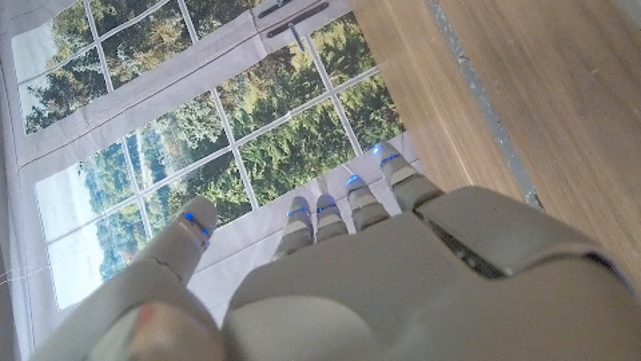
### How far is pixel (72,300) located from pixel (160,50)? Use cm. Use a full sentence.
Measured in 3D, the distance from pixel (72,300) to pixel (160,50) is 44.7 cm.

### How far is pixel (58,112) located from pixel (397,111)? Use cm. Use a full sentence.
Measured in 3D, the distance from pixel (58,112) to pixel (397,111) is 66.5 cm.

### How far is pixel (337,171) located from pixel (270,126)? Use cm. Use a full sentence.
Measured in 3D, the distance from pixel (337,171) to pixel (270,126) is 14.1 cm.

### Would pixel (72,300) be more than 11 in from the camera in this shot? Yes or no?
Yes.

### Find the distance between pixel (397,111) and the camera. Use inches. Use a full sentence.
Pixel (397,111) is at a depth of 19.5 in.

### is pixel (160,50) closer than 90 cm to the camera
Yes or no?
Yes.

